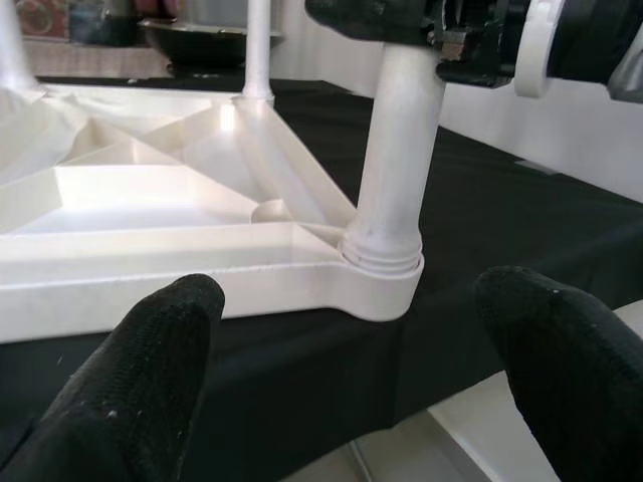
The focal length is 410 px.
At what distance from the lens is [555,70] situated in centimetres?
17.5

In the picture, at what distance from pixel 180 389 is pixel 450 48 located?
0.569ft

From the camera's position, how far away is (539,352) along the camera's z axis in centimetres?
7.6

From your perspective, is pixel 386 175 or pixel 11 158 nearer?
pixel 386 175

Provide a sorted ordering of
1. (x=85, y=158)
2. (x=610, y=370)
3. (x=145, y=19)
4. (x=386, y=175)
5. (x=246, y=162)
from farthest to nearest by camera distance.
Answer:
1. (x=145, y=19)
2. (x=246, y=162)
3. (x=85, y=158)
4. (x=386, y=175)
5. (x=610, y=370)

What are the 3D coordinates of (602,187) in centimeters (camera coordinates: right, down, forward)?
(39.2, -7.8, 58.5)

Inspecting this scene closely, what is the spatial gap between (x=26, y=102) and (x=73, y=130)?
12.4 cm

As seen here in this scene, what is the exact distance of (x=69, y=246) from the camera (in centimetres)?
23.6

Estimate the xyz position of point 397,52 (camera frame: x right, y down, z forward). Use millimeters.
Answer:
(33, -90, 194)

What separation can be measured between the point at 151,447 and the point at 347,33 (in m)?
0.191

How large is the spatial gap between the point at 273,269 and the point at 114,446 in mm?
188

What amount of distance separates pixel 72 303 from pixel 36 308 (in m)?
0.016

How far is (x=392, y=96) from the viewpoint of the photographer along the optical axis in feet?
0.667

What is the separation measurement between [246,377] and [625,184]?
583mm

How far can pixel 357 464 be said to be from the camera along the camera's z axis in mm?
887

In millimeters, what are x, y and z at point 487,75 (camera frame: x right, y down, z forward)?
(71, -73, 180)

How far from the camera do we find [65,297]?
8.30 inches

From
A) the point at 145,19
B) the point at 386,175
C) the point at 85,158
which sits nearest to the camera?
the point at 386,175

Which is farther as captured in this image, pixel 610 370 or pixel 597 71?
pixel 597 71

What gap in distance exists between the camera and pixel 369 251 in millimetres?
239

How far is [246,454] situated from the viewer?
0.815ft

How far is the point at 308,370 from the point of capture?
0.252 metres
